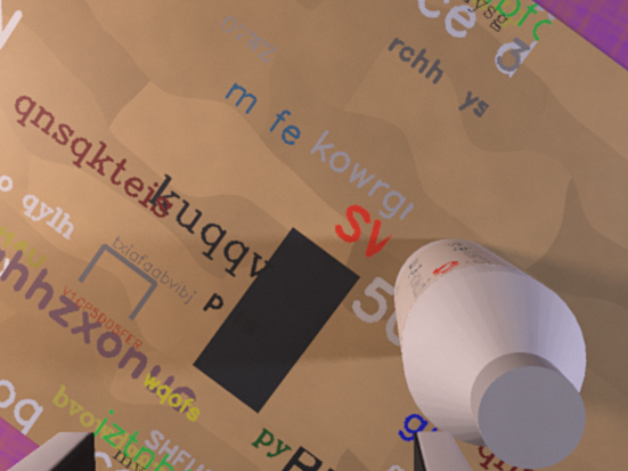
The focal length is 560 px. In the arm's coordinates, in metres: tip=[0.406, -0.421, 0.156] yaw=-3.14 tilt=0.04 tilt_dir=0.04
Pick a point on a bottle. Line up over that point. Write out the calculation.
Bottle: pixel (488, 351)
Going straight down, the gripper lands at: (322, 300)
Offset right in the image ≈ 0.068 m
Offset up in the image ≈ 0.016 m, after correcting for the viewing angle (in raw pixels, the point is below the landing spot)
Image right, in the arm's axes = (cos(yaw), sin(yaw)) = (cos(-3.14), sin(-3.14)) = (-1.000, -0.002)
Image up, in the arm's axes = (-sin(yaw), cos(yaw)) = (0.002, -1.000)
Move = offset right * image right + offset up * image up = 0.068 * (-1.000, -0.002) + 0.016 * (0.002, -1.000) = (-0.068, -0.016) m
Target = tip + move = (0.406, -0.421) + (-0.068, -0.016) = (0.338, -0.437) m
Distance to move = sqrt((-0.068)^2 + (-0.016)^2) = 0.070 m
Lined up to begin with (within 0.02 m)? 0.070 >= 0.02, so no
